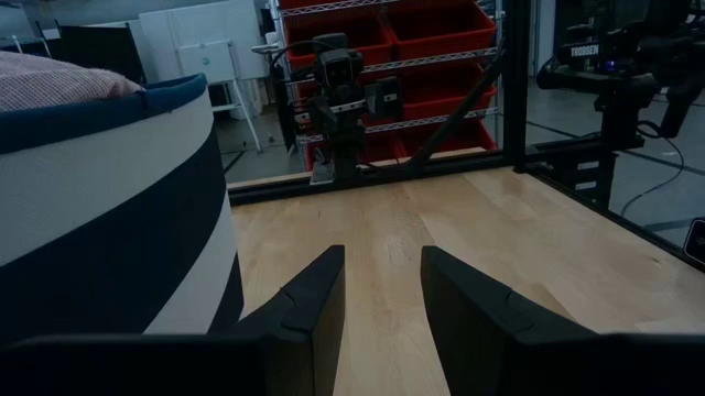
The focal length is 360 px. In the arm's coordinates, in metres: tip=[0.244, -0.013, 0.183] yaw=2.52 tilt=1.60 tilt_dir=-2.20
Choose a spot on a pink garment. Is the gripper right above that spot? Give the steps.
Pink garment: pixel (42, 81)
Where the gripper would land: below the image
Gap right in the image ≈ -0.100 m
Gap up in the image ≈ 0.018 m
Image right, in the arm's axes = (cos(yaw), sin(yaw)) = (cos(2.52), sin(2.52)) = (-0.813, 0.582)
Image up, in the arm's axes = (-sin(yaw), cos(yaw)) = (-0.582, -0.813)
Move = gap right × image right + gap up × image up = -0.100 × (-0.813, 0.582) + 0.018 × (-0.582, -0.813) = (0.071, -0.073) m
New position = tip + move = (0.244, -0.013) + (0.071, -0.073) = (0.315, -0.086) m
Distance to move = √(0.071² + (-0.073)²) = 0.102 m
Lined up (within 0.02 m)? 0.102 ≥ 0.02, so no
